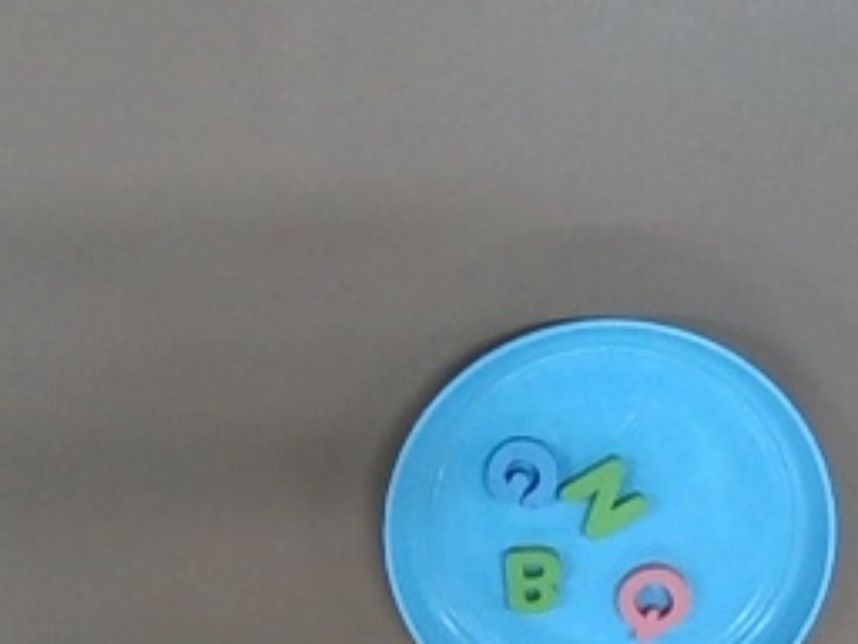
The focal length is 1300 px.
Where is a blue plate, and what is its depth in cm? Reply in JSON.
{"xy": [608, 521], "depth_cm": 58.2}
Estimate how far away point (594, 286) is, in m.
0.566
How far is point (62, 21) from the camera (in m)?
0.548
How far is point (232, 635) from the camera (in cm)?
61.2
